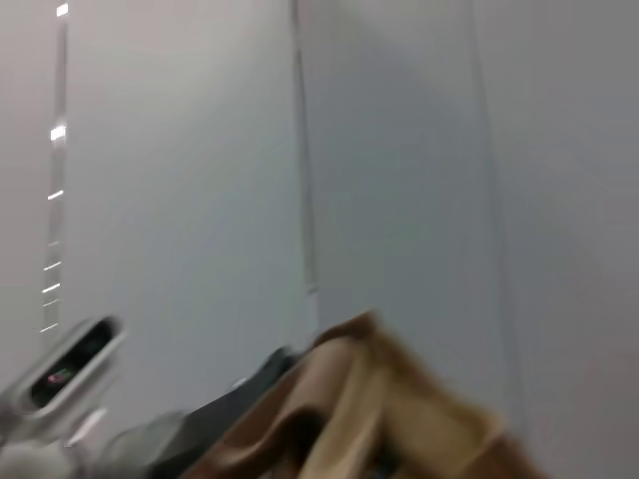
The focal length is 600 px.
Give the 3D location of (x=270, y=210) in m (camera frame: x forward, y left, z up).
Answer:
(1.050, 0.098, 0.054)

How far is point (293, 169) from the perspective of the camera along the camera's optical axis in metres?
1.089

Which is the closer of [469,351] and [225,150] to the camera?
[469,351]

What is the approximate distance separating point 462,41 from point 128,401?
0.687 meters

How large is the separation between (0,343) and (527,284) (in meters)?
0.682

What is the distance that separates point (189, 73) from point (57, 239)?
0.353 m

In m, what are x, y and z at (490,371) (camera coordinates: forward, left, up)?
(0.759, -0.205, -0.163)

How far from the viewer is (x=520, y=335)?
72.4cm

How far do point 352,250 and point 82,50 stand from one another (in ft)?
1.714

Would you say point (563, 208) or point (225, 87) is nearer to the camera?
point (563, 208)

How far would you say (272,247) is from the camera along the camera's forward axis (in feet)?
3.405

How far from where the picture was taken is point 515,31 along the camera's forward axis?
736 mm

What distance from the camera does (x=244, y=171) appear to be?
3.409ft

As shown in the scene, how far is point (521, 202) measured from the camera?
2.378ft

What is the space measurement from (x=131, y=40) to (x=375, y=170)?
447 mm

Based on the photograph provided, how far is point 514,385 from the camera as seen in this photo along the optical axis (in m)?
0.730

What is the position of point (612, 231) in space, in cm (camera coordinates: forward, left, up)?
(62.4, -29.3, 1.0)

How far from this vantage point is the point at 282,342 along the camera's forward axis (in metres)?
1.015

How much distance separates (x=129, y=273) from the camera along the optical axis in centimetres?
91.2

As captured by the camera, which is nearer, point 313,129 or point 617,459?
point 617,459

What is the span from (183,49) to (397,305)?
1.836ft
